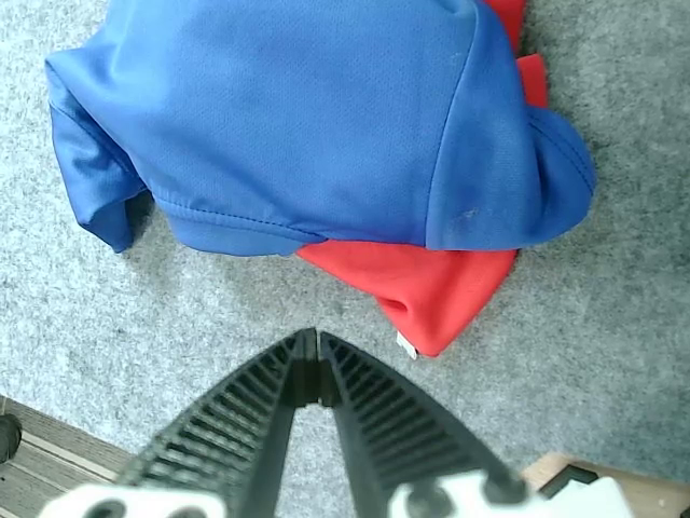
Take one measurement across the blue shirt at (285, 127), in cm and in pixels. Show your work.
True size ≈ 26.8 cm
Endpoints: (53, 127), (573, 127)
Size in pixels = 573 - 53 = 520 px
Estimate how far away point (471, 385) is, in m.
0.26
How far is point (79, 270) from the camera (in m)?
0.34
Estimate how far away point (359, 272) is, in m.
0.25
